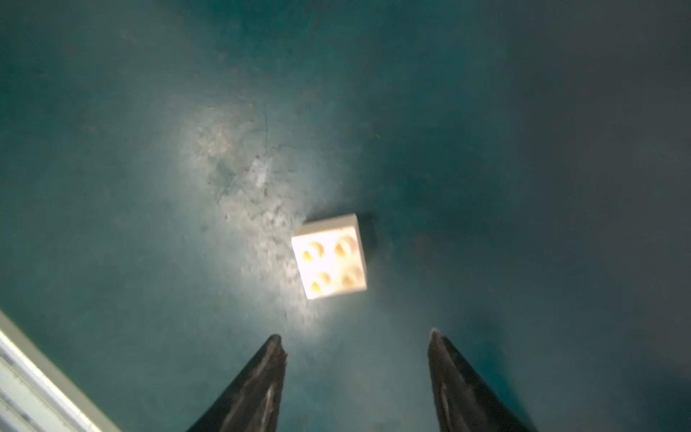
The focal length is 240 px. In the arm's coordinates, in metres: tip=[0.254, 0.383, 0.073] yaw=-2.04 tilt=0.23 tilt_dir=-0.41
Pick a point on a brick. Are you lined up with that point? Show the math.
Brick: pixel (329, 256)
Where the gripper would land: (350, 279)
Gap right in the picture: about -0.010 m
Gap up in the picture: about 0.023 m
Picture right, in the arm's axes = (cos(yaw), sin(yaw)) = (cos(-2.04), sin(-2.04)) = (-0.452, -0.892)
Picture up, in the arm's axes = (-sin(yaw), cos(yaw)) = (0.892, -0.452)
Move = gap right * picture right + gap up * picture up = -0.010 * (-0.452, -0.892) + 0.023 * (0.892, -0.452) = (0.025, -0.001) m
New position = tip + move = (0.254, 0.383) + (0.025, -0.001) = (0.279, 0.382) m
Distance to move = sqrt(0.025^2 + (-0.001)^2) = 0.025 m
Lined up (within 0.02 m)? 0.025 >= 0.02, so no
